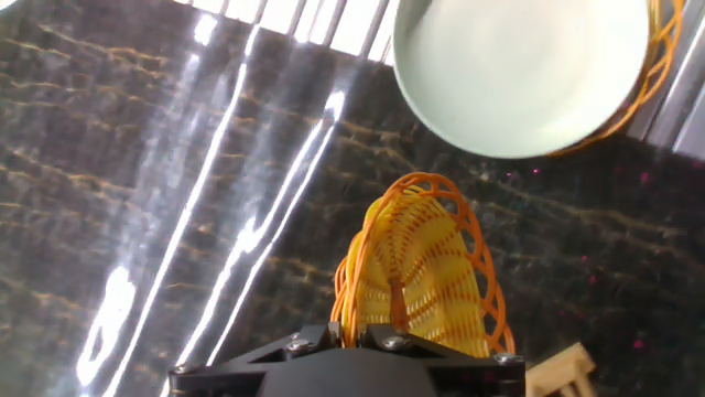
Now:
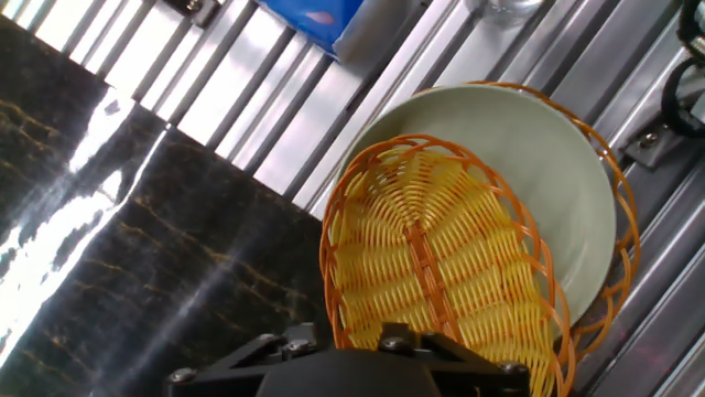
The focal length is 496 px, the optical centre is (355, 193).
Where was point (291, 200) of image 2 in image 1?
[366, 56]
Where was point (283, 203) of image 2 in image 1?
[360, 61]
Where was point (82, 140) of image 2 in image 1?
[187, 60]
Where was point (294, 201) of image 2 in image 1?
[369, 56]
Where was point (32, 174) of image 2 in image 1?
[154, 99]
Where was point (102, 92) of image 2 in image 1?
[195, 15]
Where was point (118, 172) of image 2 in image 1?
[222, 76]
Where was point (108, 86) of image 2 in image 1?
[198, 9]
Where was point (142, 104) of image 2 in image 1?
[227, 15]
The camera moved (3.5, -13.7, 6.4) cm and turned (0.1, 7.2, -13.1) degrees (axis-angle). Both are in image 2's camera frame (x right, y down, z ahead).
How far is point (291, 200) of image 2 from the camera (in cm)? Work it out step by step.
Match in image 1: (366, 56)
Lens distortion: small
Corrected for the turn = (366, 56) rotated by (-0.1, -7.2, 13.1) degrees = (335, 56)
Shift in y = 56 - 200 = -144 px
Pixels from centre = 56 - 193 = -137 px
Depth = (focal length * move down - pixels from centre * move ahead) / shift = (496 * (-13.7) - (-137) * 6.4) / (-144) = (-6795.2 - (-876.8)) / (-144) = -5918.4 / (-144) = 41.1 cm
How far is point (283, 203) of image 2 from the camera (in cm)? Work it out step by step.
Match in image 1: (360, 61)
Lens distortion: small
Corrected for the turn = (360, 61) rotated by (-0.1, -7.2, 13.1) degrees = (328, 59)
Shift in y = 59 - 203 = -144 px
Pixels from centre = 59 - 193 = -134 px
Depth = (focal length * move down - pixels from centre * move ahead) / shift = (496 * (-13.7) - (-134) * 6.4) / (-144) = (-6795.2 - (-857.6)) / (-144) = -5937.6 / (-144) = 41.2 cm
